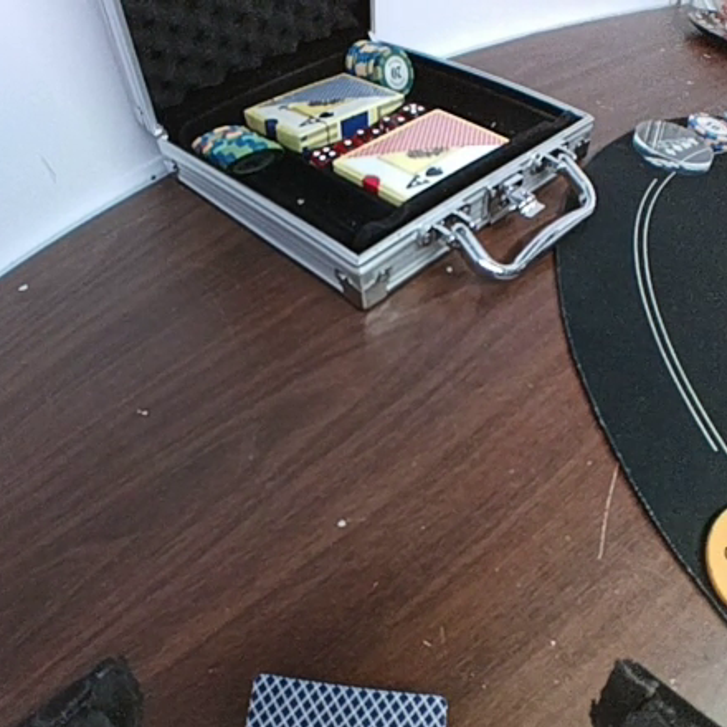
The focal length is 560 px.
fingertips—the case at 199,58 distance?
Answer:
38.6 centimetres.
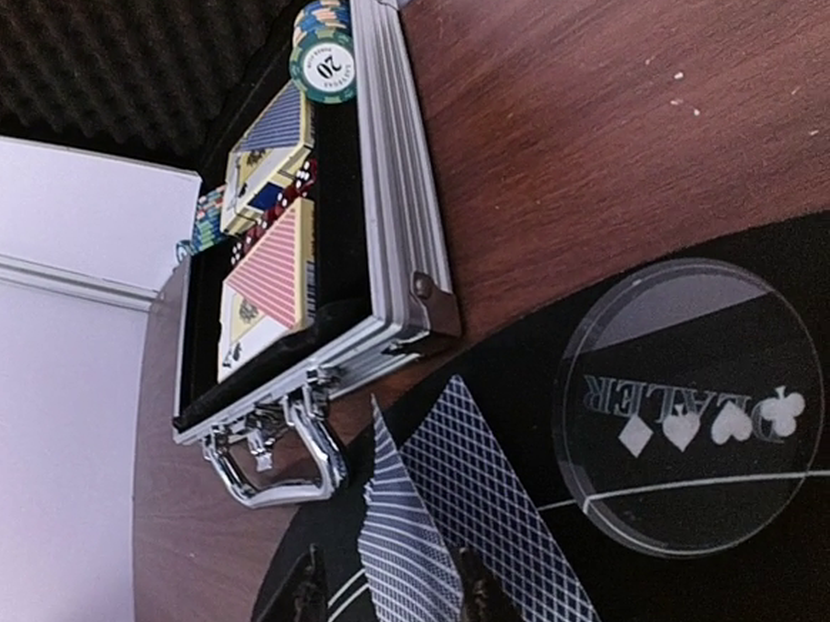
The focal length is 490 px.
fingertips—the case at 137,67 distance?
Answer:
31.0 centimetres.
